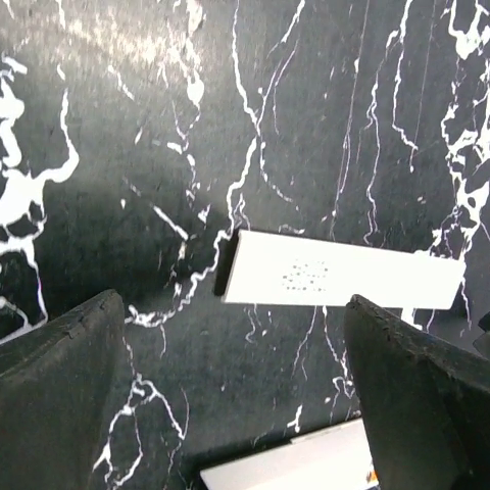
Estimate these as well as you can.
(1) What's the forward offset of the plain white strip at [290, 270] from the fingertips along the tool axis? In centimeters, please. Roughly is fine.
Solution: That'd be 3 centimeters.
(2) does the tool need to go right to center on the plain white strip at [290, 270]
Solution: Yes
